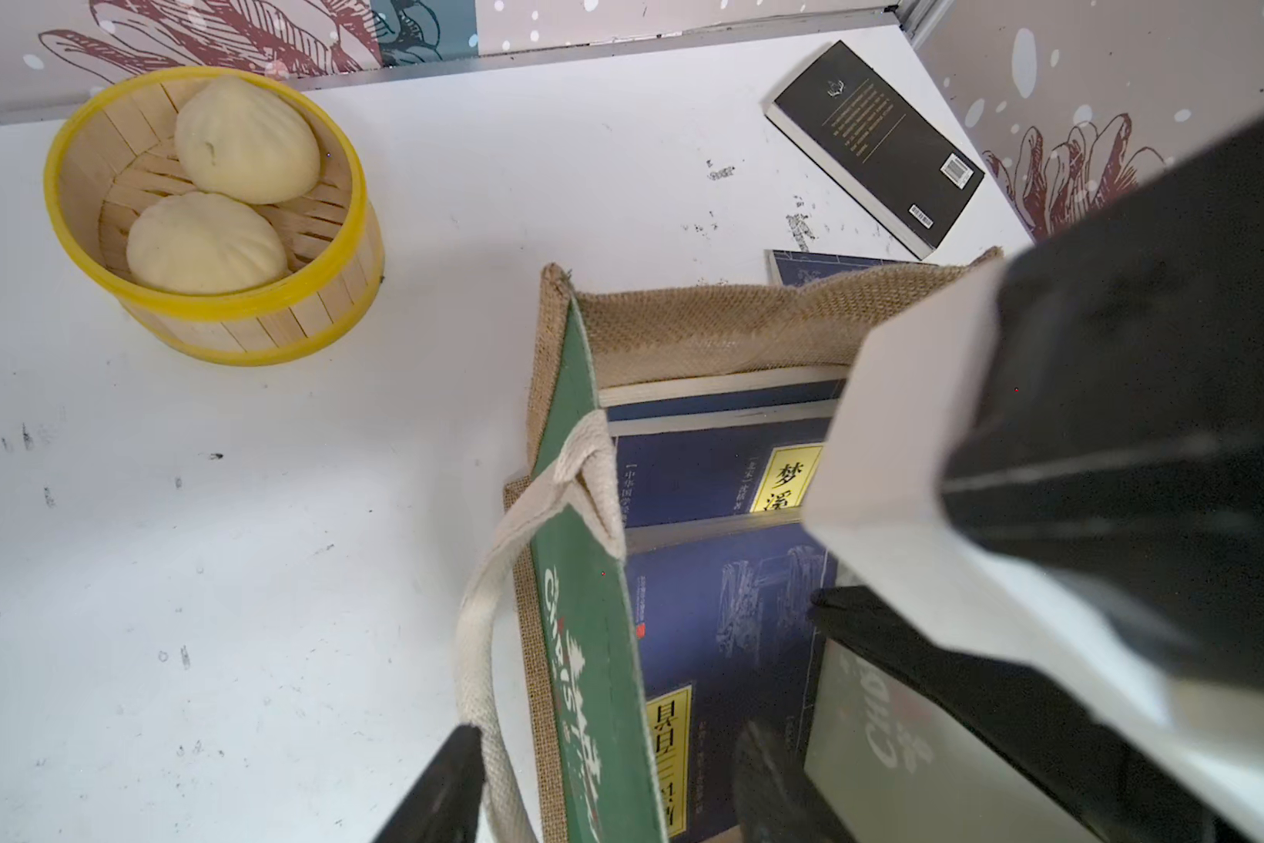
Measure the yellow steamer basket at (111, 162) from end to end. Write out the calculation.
Real size: about 16.5 cm
Opposite edges: (128, 312), (317, 106)
Size in the image = sqrt((317 - 128)^2 + (312 - 106)^2) = 280 px
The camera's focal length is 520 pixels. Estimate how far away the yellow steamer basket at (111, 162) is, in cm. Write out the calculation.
Distance from the camera = focal length * real size / size in the image = 520 * 16.5 / 280 = 30.6 cm
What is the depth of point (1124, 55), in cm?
51.8
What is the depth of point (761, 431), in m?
0.230
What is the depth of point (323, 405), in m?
0.346
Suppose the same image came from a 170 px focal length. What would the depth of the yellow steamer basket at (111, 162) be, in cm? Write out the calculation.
Distance from the camera = focal length * real size / size in the image = 170 * 16.5 / 280 = 10.0 cm
